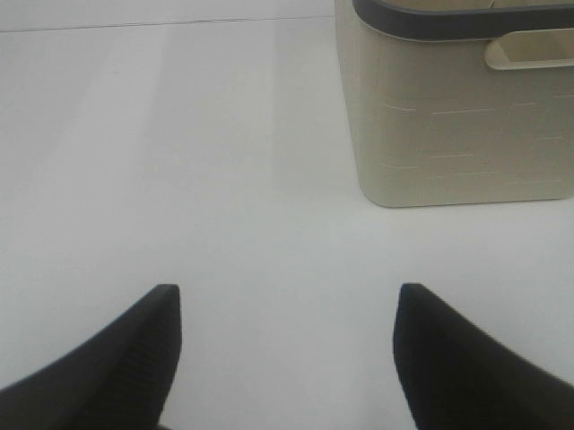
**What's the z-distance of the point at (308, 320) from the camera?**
389 mm

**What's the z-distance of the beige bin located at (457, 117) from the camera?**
351 mm

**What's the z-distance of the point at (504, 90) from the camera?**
326 mm

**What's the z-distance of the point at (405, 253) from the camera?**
430 mm

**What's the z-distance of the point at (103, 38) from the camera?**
695 mm

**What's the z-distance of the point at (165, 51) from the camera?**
667 mm

